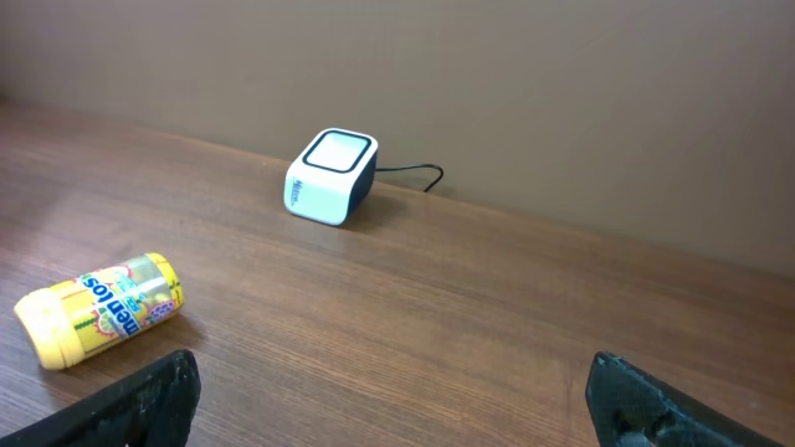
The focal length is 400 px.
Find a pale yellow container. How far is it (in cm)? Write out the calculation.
Position in the image: (95, 309)
Edge pixels: (86, 273), (118, 342)
Apparent span = √((118 − 86)² + (342 − 273)²) = 76 px
True span ≈ 5.5 cm
Distance from the camera = focal length × true span ÷ apparent span = 400 × 5.5 ÷ 76 = 28.9 cm
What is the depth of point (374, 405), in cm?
28.9
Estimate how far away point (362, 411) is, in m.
0.283
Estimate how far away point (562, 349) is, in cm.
36.3
